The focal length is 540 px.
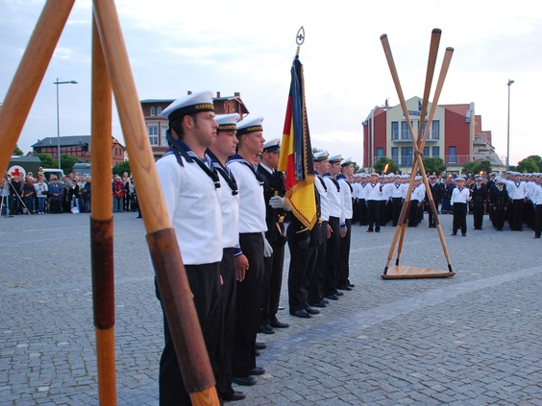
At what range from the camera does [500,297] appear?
26.2 feet

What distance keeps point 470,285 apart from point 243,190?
211 inches

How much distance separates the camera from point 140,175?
4.51ft

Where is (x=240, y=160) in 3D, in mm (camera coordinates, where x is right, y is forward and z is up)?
(-302, 5362, 421)

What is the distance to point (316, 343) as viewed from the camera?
575 cm

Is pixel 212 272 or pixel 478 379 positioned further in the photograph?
pixel 478 379

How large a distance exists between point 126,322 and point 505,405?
4136 mm

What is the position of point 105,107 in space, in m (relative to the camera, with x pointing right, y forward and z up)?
(-0.53, 1.71, 0.30)

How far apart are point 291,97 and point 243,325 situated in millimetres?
2899

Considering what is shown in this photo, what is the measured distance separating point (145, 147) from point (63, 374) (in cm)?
388

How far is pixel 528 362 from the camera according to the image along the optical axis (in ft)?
16.6

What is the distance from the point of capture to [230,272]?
4128 mm

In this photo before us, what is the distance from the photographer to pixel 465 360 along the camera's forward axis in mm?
5108

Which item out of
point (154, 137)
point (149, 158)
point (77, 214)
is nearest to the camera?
point (149, 158)

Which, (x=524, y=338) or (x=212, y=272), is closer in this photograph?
(x=212, y=272)

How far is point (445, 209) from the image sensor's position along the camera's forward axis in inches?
1154

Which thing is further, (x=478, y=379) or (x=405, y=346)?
(x=405, y=346)

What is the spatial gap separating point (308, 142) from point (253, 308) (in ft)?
7.38

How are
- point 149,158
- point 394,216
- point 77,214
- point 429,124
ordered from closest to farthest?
1. point 149,158
2. point 429,124
3. point 394,216
4. point 77,214

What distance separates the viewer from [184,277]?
55.7 inches

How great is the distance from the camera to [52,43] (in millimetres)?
1469

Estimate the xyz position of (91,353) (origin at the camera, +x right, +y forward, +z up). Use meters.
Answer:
(-1.73, 5.20, -1.46)

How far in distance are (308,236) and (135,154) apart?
5.64 meters
